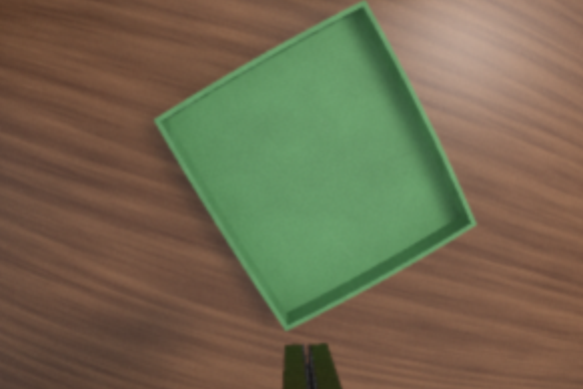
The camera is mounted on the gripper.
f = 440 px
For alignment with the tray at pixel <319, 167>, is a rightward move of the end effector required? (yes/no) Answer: yes
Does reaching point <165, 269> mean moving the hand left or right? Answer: left
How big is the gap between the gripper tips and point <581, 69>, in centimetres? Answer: 21.1 centimetres
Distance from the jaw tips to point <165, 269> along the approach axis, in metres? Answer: 0.095 metres
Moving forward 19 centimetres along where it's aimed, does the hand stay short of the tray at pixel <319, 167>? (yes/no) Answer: no
